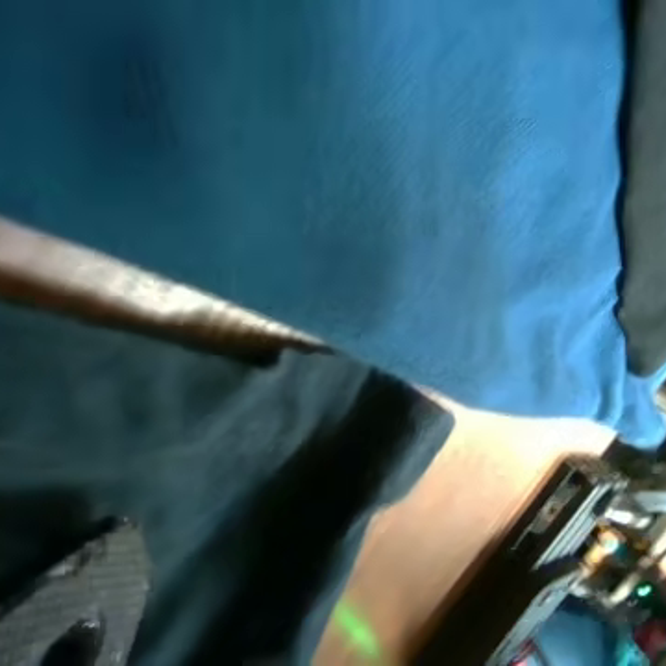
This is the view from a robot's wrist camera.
The distance separating the royal blue garment at (291, 185) from the fingertips is 59 millimetres.
